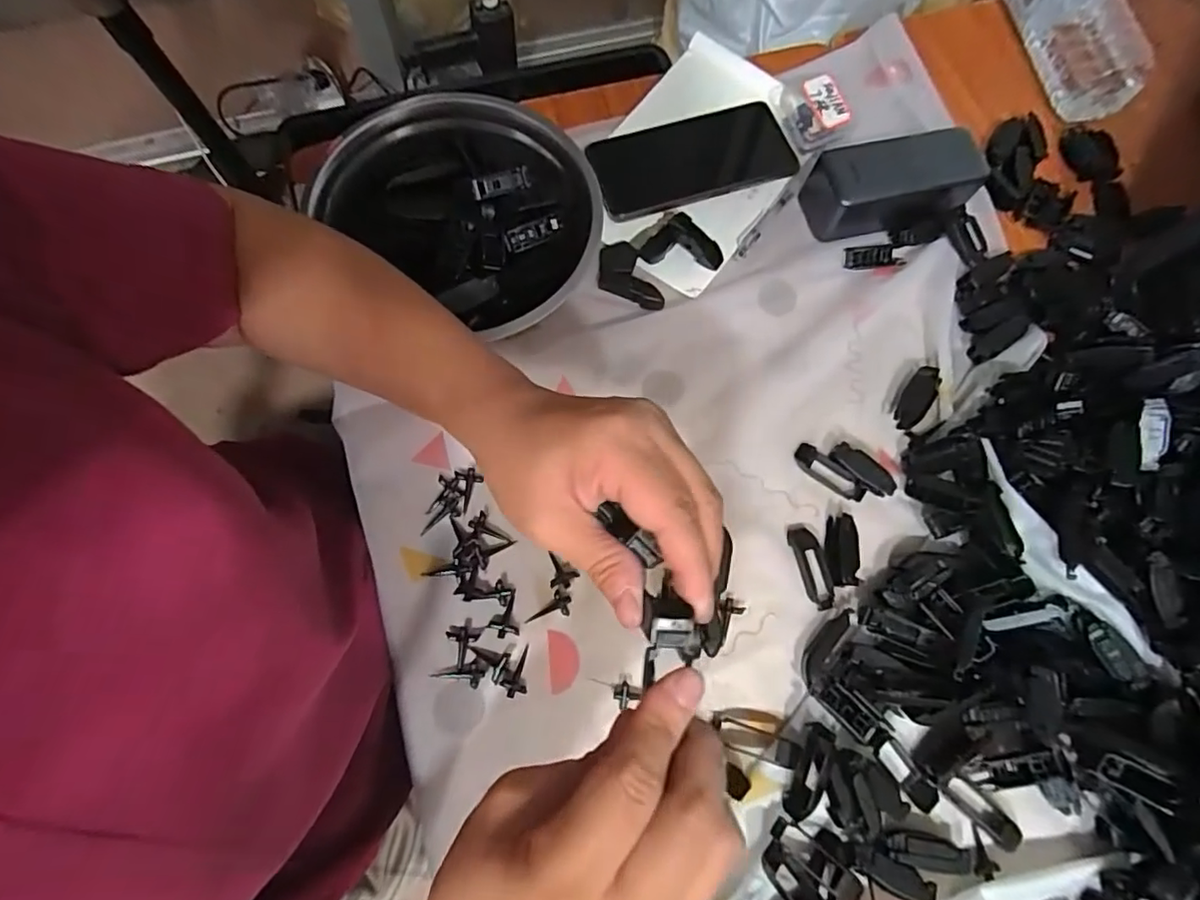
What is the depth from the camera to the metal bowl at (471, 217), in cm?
44.5
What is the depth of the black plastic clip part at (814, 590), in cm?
41.1
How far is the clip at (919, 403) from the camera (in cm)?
44.3
